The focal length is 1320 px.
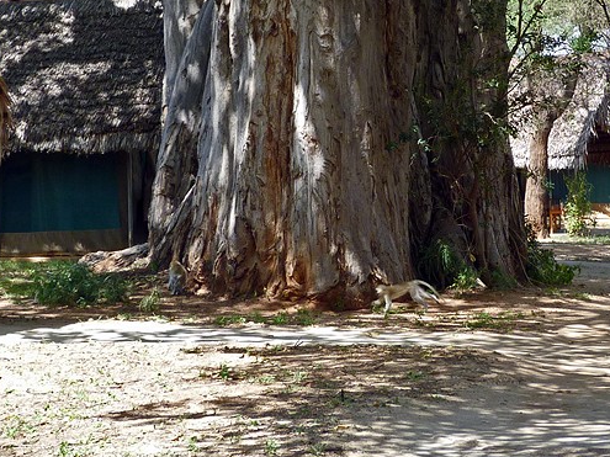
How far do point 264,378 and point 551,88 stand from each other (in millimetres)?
19487

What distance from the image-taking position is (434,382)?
8480 mm

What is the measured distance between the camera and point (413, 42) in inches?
507

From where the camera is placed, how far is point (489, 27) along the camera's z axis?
529 inches

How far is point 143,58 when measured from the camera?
1944 centimetres

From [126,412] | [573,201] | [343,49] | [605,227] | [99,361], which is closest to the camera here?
[126,412]

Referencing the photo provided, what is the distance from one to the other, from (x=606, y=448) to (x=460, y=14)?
7.77 metres

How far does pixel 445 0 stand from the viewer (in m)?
13.5

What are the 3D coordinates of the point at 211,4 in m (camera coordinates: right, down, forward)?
(-1.00, -2.39, 13.94)

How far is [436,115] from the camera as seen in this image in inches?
520

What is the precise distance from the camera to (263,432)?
22.9ft

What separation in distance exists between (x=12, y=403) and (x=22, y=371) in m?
1.15

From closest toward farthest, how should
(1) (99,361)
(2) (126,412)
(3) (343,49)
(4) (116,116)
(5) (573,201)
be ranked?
1. (2) (126,412)
2. (1) (99,361)
3. (3) (343,49)
4. (4) (116,116)
5. (5) (573,201)

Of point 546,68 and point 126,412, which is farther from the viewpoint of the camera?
point 546,68

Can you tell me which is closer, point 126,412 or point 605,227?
point 126,412

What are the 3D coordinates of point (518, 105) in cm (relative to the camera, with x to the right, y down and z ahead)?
(224, -130, 1382)

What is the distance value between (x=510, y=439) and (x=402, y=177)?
613cm

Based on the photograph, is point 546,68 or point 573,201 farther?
point 573,201

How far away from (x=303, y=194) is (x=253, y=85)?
1.22 meters

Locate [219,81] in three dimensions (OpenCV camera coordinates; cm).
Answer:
(-87, -149, 1334)

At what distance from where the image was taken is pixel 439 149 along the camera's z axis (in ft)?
44.1

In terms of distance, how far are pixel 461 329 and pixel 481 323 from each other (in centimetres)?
42

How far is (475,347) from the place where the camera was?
9.97 metres
